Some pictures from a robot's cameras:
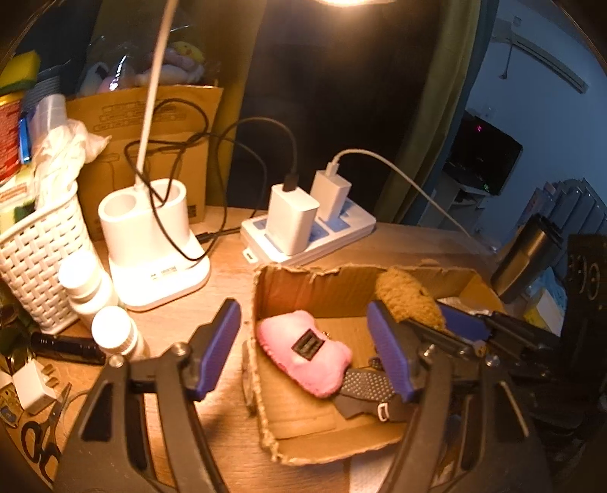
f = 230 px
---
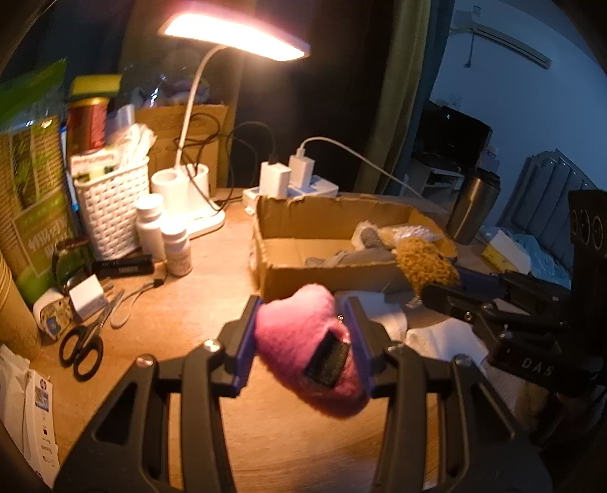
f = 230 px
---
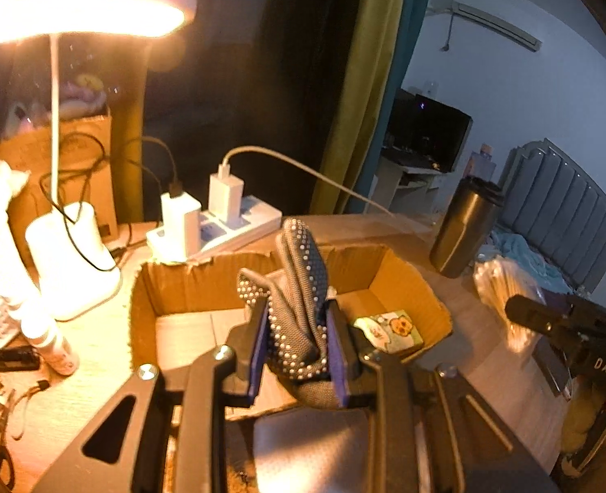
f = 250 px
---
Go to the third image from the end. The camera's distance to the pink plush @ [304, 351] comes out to 6 in.
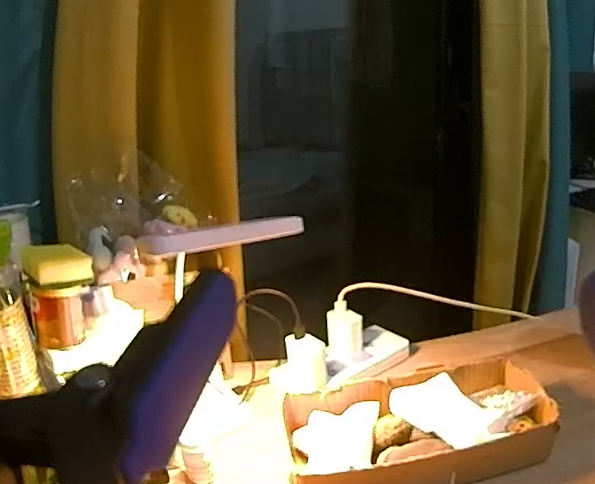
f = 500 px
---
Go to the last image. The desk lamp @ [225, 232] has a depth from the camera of 16 in.
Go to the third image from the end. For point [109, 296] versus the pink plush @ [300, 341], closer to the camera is the pink plush @ [300, 341].
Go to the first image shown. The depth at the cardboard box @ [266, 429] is 3 in.
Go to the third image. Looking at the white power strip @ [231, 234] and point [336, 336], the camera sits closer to point [336, 336].
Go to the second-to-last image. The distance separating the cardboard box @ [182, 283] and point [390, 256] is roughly 9 in.
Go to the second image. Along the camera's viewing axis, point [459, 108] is 54 in out.
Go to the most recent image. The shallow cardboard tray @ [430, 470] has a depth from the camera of 16 in.
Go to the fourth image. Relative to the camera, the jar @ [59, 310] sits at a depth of 17 in.
